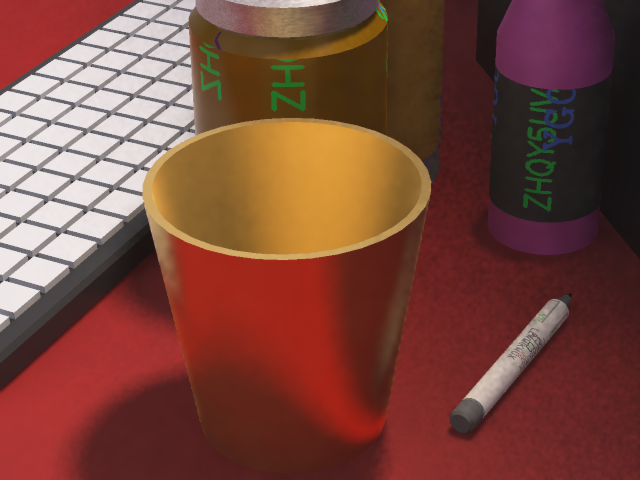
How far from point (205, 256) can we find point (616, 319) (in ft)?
0.634

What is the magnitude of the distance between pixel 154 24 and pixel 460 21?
0.529 feet

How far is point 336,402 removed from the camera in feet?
1.672

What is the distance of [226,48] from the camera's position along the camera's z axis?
1.845 feet

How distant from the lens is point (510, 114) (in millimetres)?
617

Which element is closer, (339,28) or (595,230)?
(339,28)

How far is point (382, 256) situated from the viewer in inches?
18.91

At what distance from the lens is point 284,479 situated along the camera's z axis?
52.4cm

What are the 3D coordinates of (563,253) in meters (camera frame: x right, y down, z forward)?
(0.097, 0.005, 0.640)

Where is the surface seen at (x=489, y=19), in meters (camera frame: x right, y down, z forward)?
(0.081, -0.106, 0.769)

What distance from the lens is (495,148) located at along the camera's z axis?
2.078 ft

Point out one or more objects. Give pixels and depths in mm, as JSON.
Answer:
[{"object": "pen", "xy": [509, 365], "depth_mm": 561}]

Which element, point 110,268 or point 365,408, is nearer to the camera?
point 365,408

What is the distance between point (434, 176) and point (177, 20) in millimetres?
183

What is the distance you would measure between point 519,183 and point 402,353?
91 mm

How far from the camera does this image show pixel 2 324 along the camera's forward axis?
22.59 inches

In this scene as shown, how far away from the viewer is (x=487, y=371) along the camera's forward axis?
1.839ft

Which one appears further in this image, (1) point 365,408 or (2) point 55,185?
(2) point 55,185
